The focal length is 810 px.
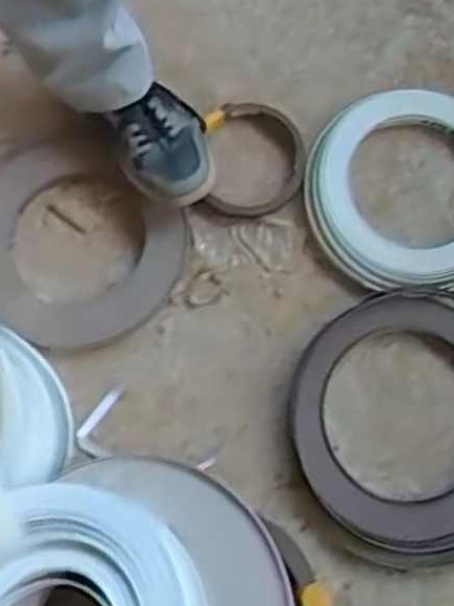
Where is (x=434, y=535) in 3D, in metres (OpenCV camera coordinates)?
(0.226, 0.250, 0.907)

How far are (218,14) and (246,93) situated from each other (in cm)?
12.5

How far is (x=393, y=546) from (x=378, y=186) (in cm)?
41.9

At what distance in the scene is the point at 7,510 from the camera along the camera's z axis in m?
0.875

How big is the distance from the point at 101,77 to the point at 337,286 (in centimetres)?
36.7

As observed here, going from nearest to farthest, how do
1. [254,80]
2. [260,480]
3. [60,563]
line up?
[60,563] < [260,480] < [254,80]

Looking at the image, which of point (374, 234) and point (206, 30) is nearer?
point (374, 234)

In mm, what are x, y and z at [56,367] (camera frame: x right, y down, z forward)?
(-195, 71, 974)

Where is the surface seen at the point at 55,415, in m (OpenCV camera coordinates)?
(-0.187, 0.121, 0.939)

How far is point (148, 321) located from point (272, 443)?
0.202 metres

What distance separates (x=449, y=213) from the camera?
97.8cm

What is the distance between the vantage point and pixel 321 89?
40.35 inches

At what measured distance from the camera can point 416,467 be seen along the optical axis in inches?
36.58

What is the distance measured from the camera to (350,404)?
952 mm

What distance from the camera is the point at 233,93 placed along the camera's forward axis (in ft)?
3.475

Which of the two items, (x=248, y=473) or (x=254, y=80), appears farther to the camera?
(x=254, y=80)

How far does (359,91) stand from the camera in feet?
3.348

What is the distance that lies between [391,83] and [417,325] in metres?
0.317

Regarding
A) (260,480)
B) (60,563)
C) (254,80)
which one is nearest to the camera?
(60,563)

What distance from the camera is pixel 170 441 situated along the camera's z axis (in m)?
0.964

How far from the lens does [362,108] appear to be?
1.001 metres

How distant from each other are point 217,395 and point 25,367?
218mm
